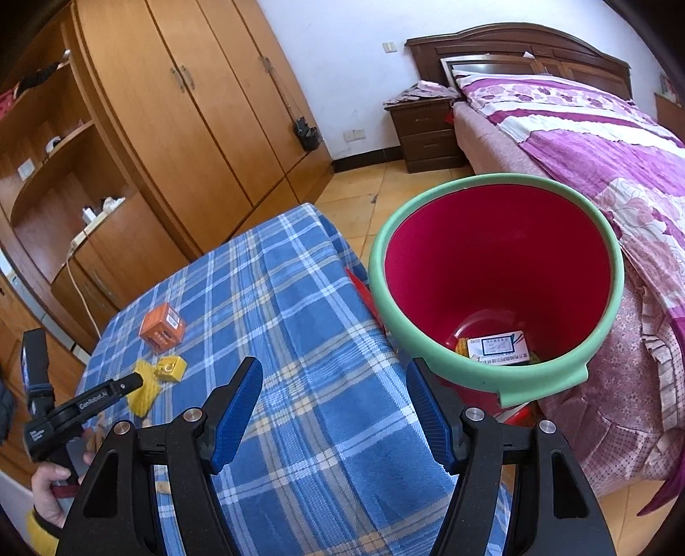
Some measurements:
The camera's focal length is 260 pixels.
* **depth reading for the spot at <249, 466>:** 16.2 centimeters
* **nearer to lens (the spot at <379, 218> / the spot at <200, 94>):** the spot at <200, 94>
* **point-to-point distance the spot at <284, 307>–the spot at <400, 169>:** 187.3 centimeters
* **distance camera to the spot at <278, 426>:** 18.2 centimeters
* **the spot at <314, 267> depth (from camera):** 31.0 centimeters
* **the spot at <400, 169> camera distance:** 179.9 centimeters
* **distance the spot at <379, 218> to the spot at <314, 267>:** 120.1 centimeters
